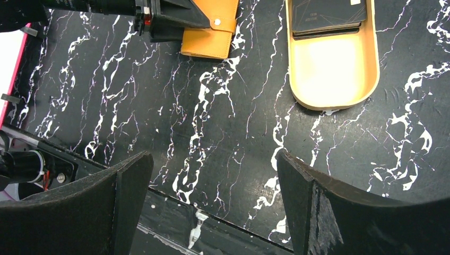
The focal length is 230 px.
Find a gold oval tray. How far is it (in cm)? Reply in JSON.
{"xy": [333, 61], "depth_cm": 31.7}
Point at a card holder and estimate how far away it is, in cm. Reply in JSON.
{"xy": [207, 42], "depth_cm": 35.9}
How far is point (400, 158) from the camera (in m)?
0.288
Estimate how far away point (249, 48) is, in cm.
36.2
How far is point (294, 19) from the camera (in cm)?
31.7
